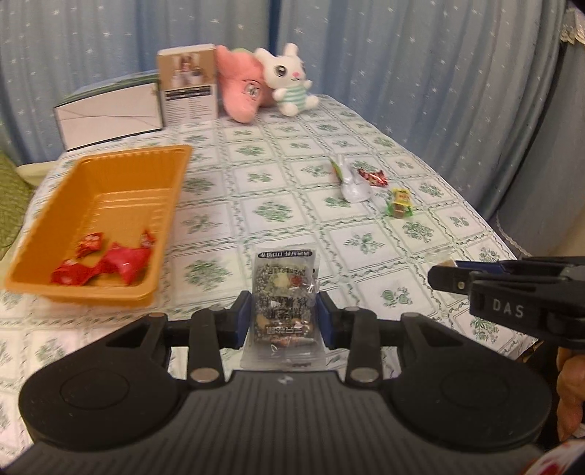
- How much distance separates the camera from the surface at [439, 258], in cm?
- About 33.6 cm.
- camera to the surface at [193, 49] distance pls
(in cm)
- About 49.5 cm.
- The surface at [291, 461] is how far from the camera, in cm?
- About 3.6 cm.
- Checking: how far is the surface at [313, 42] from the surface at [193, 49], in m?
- About 0.389 m.
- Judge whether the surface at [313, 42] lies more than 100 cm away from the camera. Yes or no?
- No.
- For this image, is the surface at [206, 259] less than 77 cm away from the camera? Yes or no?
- Yes.
